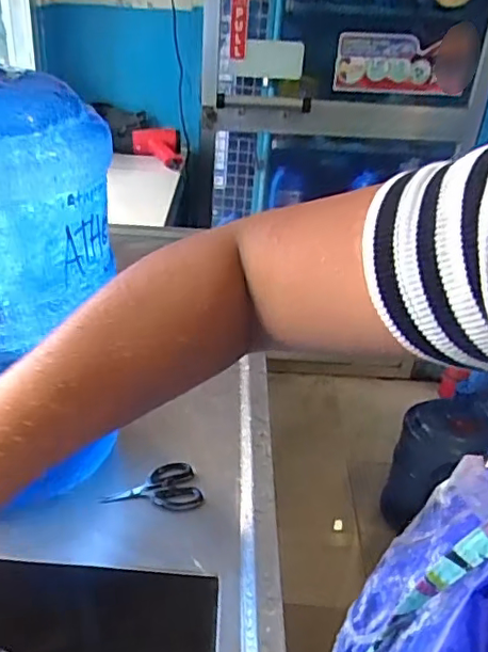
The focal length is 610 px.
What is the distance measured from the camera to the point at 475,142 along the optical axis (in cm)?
203.8

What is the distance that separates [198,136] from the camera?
2043 millimetres

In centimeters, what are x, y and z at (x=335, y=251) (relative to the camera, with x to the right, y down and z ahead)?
(4.3, -3.4, 29.9)

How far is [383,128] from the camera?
2.113 meters

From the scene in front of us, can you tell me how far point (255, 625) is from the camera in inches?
20.02

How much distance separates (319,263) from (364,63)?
180.5 centimetres

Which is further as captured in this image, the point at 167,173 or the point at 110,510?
the point at 167,173

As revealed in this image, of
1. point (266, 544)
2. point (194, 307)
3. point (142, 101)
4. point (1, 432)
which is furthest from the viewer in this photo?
point (142, 101)

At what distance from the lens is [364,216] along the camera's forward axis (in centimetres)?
29.8

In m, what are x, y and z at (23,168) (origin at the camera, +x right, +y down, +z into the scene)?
(-0.163, -0.114, 0.455)

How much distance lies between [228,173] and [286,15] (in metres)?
0.654

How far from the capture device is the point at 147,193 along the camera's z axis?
6.170 feet

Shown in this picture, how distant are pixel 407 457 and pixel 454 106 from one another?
110.6 cm

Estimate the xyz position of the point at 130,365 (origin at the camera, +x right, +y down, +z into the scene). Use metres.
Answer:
(-0.058, 0.021, 0.306)

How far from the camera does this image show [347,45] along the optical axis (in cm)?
190.8

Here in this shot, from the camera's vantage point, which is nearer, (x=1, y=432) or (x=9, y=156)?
(x=1, y=432)

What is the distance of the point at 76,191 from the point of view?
19.63 inches

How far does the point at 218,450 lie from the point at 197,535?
5.94 inches

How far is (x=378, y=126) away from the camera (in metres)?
2.105

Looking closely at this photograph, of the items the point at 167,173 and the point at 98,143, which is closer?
the point at 98,143

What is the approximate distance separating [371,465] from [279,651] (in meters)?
1.642

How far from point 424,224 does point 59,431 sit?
0.188m

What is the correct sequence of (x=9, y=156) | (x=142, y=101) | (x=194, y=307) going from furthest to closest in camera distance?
1. (x=142, y=101)
2. (x=9, y=156)
3. (x=194, y=307)
